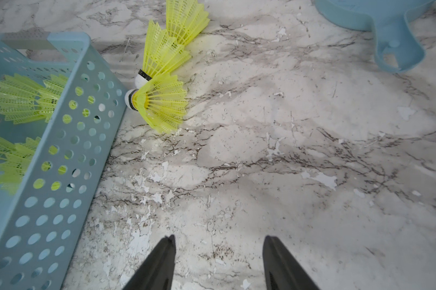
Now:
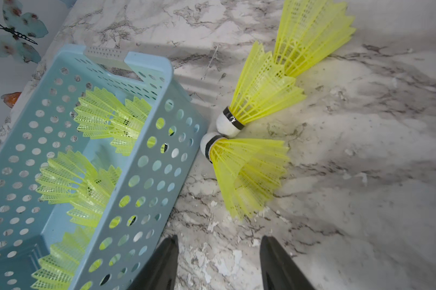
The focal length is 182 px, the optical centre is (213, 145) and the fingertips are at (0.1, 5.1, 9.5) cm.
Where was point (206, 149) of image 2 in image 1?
[129, 99]
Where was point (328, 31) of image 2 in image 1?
[199, 17]
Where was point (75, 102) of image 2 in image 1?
out of view
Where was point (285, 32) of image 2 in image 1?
[173, 16]
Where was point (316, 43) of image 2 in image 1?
[193, 24]
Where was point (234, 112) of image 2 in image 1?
[148, 73]
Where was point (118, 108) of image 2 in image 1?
[43, 90]
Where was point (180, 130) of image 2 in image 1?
[103, 89]
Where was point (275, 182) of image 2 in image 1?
[183, 112]
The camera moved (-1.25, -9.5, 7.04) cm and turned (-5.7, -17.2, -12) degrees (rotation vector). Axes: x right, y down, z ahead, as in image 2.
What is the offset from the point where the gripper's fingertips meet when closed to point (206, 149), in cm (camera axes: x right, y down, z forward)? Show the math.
Match in image 1: (129, 99)
Lens distortion: small
Corrected for the turn = (129, 99) rotated by (5.7, 17.2, 12) degrees = (199, 73)
Parallax in y = 73 - 149 = -76 px
Pixels from centre = 73 - 145 = -72 px
Depth = (focal length * move down - pixels from centre * move ahead) / parallax = (182 * (-9.5) - (-72) * 7.04) / (-76) = (-1729 - (-506.88)) / (-76) = -1222.12 / (-76) = 16.1 cm
Right of the camera = (x - centre x) * depth / focal length = (206 - 213) * 16.1 / 182 = -0.6 cm
Down from the camera = (y - centre y) * depth / focal length = (149 - 145) * 16.1 / 182 = 0.4 cm
From the fingertips = (right, down, depth) - fingertips = (-0.6, 0.4, 16.1) - (0.1, 5.1, 9.5) = (-0.7, -4.7, 6.6) cm
Between the fingers? no
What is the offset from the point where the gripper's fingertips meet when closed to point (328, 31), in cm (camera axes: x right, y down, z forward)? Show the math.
Match in image 1: (199, 17)
Lens distortion: small, but non-square pixels can throw off triangulation
Depth by eye ~ 14.0 cm
Right of the camera ~ 8.9 cm
Down from the camera ~ -8.2 cm
From the fingertips = (right, down, depth) - fingertips = (8.9, -8.2, 14.0) - (0.1, 5.1, 9.5) = (8.8, -13.3, 4.5) cm
Between the fingers? no
